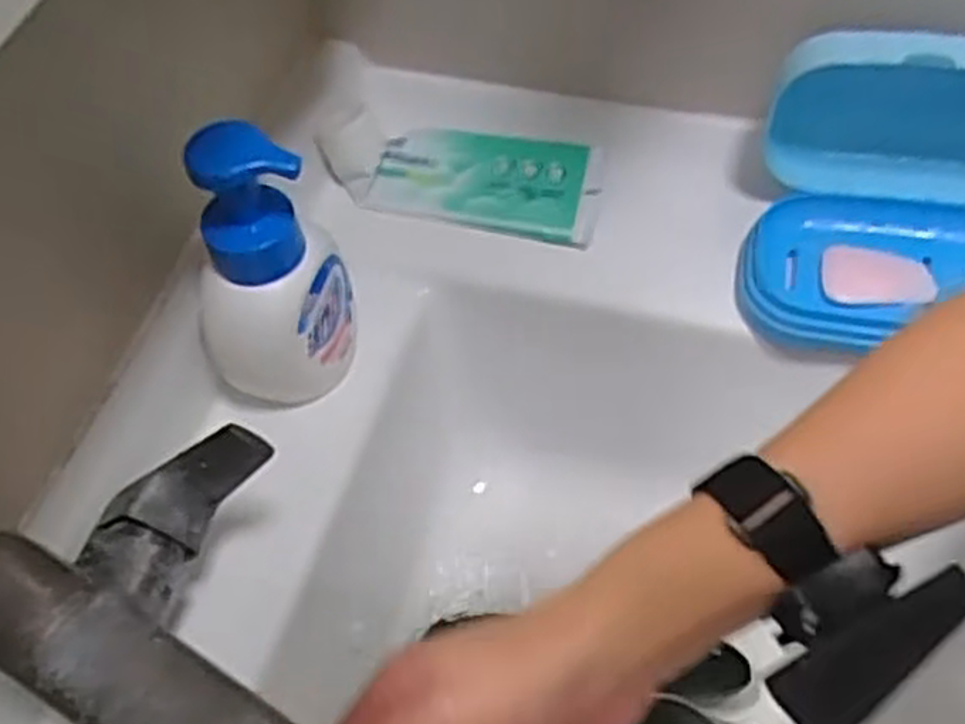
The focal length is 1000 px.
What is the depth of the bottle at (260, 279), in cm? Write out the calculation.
Opposite edges: (253, 124), (281, 405)
Real span ~ 14.0 cm
Span in the image = sqrt((281 - 253)**2 + (405 - 124)**2) = 282 px
Distance from the camera = focal length * real span / span in the image = 1000 * 14.0 / 282 = 49.6 cm
